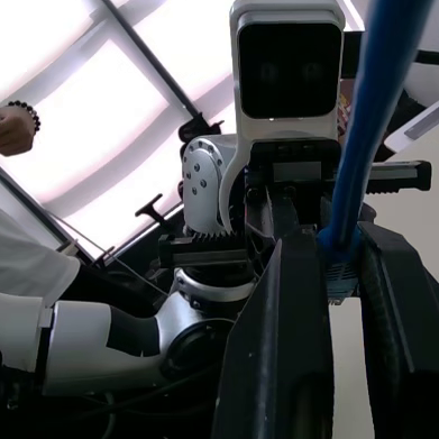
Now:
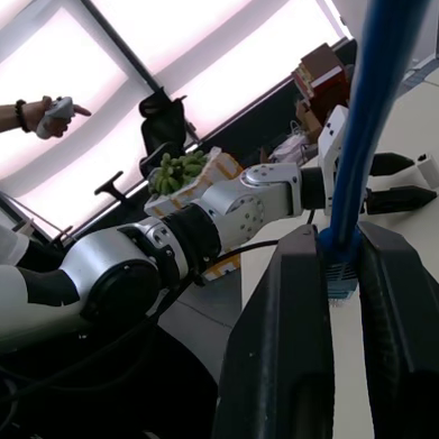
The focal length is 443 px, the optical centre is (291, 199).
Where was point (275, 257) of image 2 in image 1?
on the gripper
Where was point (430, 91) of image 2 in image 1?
out of view
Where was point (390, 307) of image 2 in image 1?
on the gripper
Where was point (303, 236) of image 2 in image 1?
on the gripper
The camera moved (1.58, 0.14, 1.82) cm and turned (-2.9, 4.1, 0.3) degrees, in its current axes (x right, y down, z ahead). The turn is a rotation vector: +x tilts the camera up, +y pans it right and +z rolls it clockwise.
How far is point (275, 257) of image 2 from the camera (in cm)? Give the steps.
Same point in image 1: it moves with the camera, so can't triangulate
Estimated depth ≈ 7.7 cm
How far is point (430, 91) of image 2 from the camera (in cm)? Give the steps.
Same point in image 1: out of view, so can't triangulate
Estimated depth ≈ 68.6 cm
